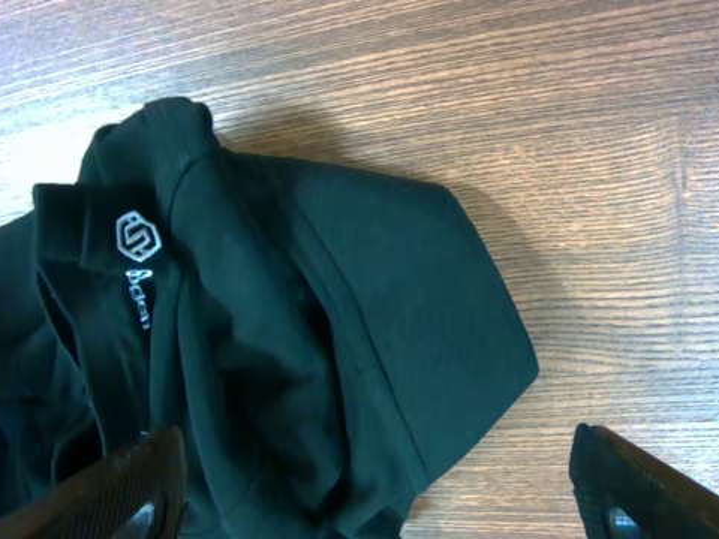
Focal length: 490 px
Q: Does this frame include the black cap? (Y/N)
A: N
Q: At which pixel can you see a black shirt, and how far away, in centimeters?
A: column 289, row 330, 19.2cm
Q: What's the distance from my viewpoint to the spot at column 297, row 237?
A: 19.7cm
